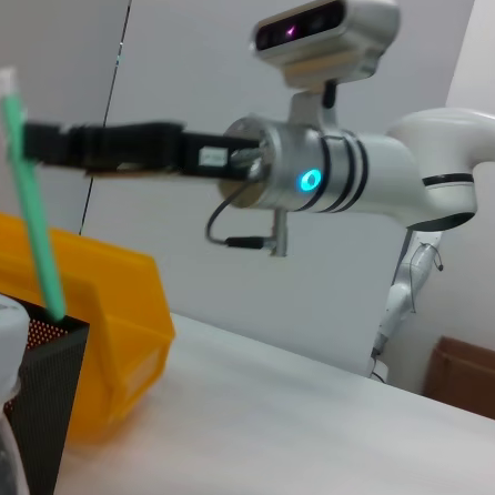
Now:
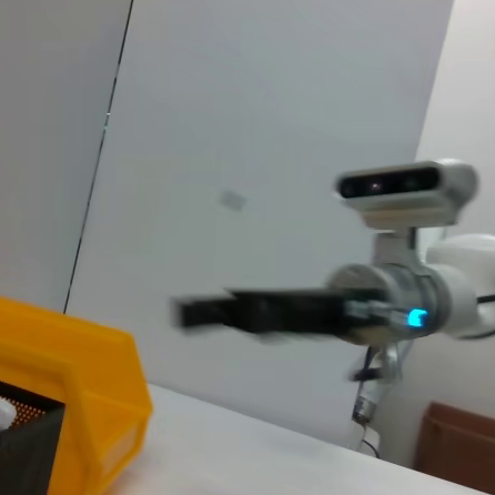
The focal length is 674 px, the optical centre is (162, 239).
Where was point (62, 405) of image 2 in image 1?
[86, 325]
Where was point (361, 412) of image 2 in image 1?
[372, 344]
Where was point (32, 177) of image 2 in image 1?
[47, 92]
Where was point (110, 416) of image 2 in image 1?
[131, 340]
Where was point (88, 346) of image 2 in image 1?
[108, 269]
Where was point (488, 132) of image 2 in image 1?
out of view
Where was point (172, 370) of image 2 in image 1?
[190, 297]
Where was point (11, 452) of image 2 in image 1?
[34, 371]
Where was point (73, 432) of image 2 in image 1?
[96, 354]
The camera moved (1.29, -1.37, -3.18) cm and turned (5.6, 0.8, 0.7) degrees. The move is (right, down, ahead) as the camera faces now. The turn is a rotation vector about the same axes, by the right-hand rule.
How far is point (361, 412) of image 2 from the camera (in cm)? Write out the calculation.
In image 1: (372, 344)
Lens distortion: small
Without the rotation = (372, 344) rotated by (-5.6, -0.8, -0.7) degrees = (368, 410)
Disparity in x = 368 - 361 = 7 px, too small to triangulate
Depth by eye ≈ 211.9 cm
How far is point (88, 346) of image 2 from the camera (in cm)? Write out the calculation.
In image 1: (108, 269)
Lens distortion: small
Without the rotation = (108, 269) rotated by (-5.6, -0.8, -0.7) degrees = (99, 336)
Disparity in x = 99 - 88 = 11 px
Pixels from centre = 99 - 162 = -63 px
Depth = (focal length × move right - pixels from centre × move ahead) / disparity = (674 × 1.29 - (-63) × (-3.18)) / 11 = (869.46 - 200.34) / 11 = 669.12 / 11 = 60.8 cm
